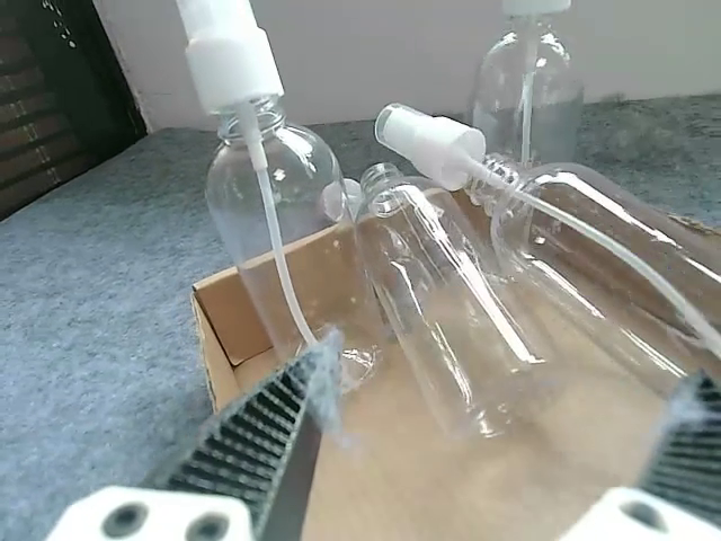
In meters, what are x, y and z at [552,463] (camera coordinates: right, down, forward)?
(0.057, 0.058, 0.151)

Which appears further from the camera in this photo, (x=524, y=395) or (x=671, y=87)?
(x=671, y=87)

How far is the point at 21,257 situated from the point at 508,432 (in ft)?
1.14

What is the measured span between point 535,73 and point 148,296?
219 millimetres

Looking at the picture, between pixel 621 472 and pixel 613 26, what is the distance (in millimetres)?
312

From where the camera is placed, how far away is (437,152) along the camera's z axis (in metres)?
0.18

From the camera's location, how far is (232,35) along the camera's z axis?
0.13 meters

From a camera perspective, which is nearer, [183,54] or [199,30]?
[199,30]

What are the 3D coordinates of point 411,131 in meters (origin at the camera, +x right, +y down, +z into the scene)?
(0.019, -0.050, 0.186)

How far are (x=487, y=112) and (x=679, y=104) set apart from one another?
0.19m

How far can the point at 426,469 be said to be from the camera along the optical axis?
0.16 metres

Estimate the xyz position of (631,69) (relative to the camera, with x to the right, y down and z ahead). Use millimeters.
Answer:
(189, -139, 354)

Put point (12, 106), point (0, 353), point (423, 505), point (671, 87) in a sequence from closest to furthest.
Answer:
point (423, 505), point (0, 353), point (671, 87), point (12, 106)

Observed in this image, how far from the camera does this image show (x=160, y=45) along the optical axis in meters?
0.49

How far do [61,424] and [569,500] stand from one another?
195 mm

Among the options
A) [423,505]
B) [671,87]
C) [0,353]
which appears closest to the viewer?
[423,505]

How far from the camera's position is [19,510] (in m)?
0.18

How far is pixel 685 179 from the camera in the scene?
0.821 feet

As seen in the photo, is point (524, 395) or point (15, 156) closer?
point (524, 395)

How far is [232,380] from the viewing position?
7.79 inches

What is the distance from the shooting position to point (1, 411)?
22.6 cm

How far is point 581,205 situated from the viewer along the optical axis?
0.16 meters

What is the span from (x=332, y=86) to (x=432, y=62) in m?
0.09
